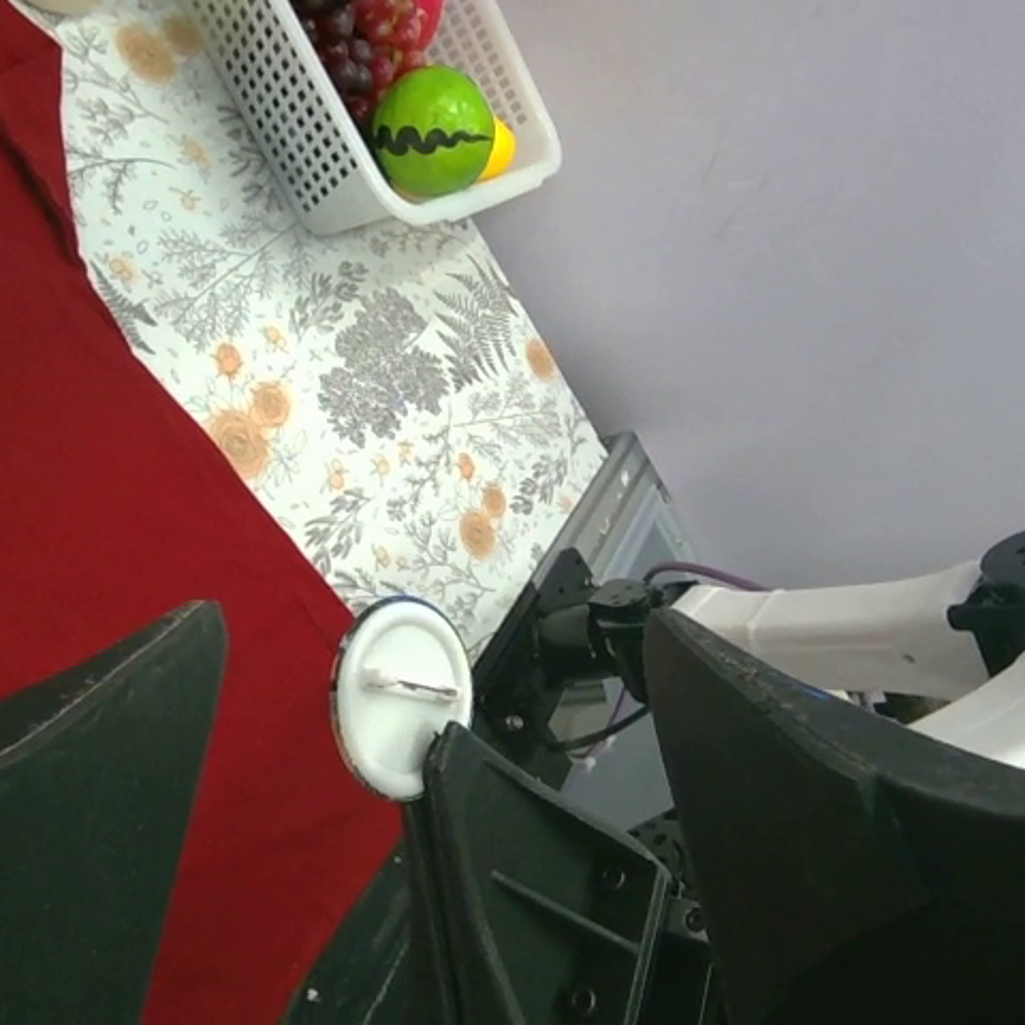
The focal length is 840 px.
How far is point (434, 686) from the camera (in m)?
0.183
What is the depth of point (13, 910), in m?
0.077
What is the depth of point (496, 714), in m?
0.625
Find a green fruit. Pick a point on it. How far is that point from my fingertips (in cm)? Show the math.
Where the fingertips would meet: pixel (430, 621), depth: about 14.9 cm
Green fruit: pixel (434, 118), depth: about 53.7 cm
Ahead = object depth - fingertip depth = 53.7 - 14.9 = 38.8 cm
Right of the fingertips: about -0.1 cm
Down from the fingertips: about -27.7 cm
Distance = sqrt(ahead^2 + right^2 + down^2) = sqrt(38.8^2 + (-0.1)^2 + (-27.7)^2) = 47.7 cm
